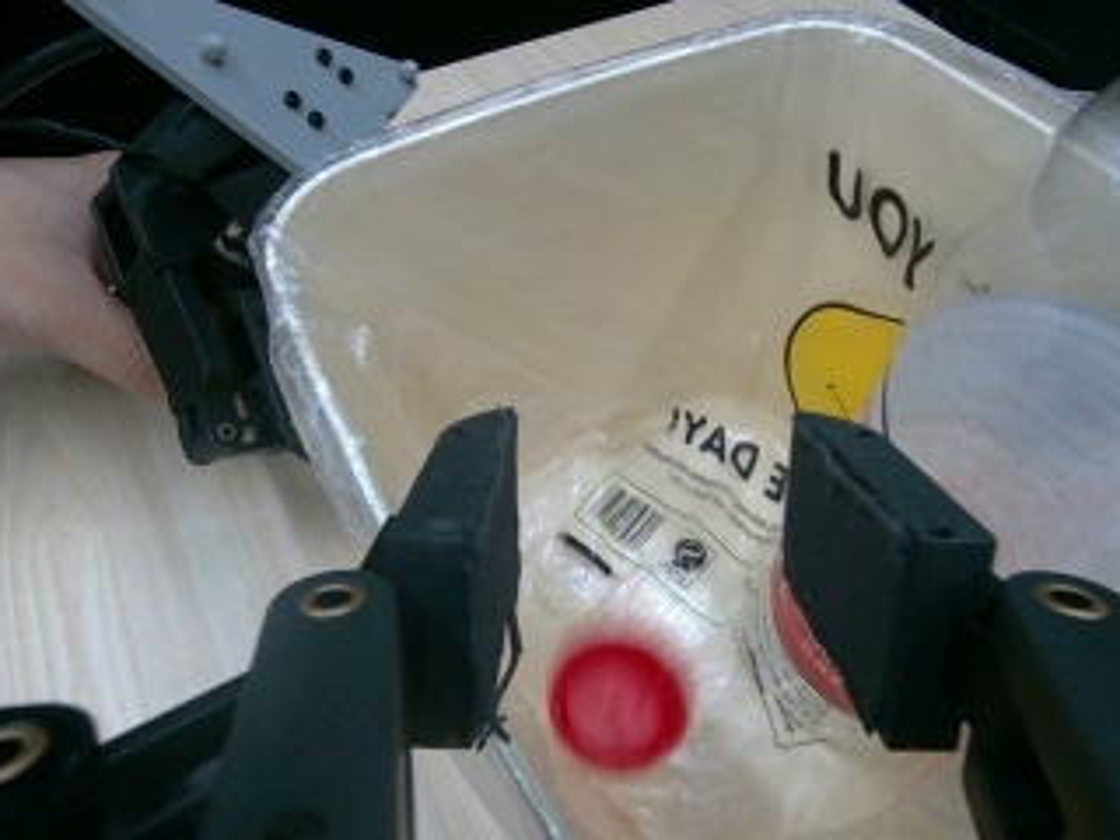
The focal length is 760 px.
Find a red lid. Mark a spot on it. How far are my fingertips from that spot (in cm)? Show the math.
Where the fingertips would meet: at (646, 463), depth ≈ 11.2 cm
Red lid: at (621, 708), depth ≈ 22.1 cm
Forward = object depth - fingertip depth = 22.1 - 11.2 = 10.9 cm
Right of the fingertips ≈ 0.1 cm
Down from the fingertips ≈ 7.8 cm
Straight-line distance = sqrt(forward^2 + right^2 + down^2) = sqrt(10.9^2 + 0.1^2 + 7.8^2) = 13.4 cm
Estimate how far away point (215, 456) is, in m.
0.223
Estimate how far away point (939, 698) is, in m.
0.074
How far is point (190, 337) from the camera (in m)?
0.218
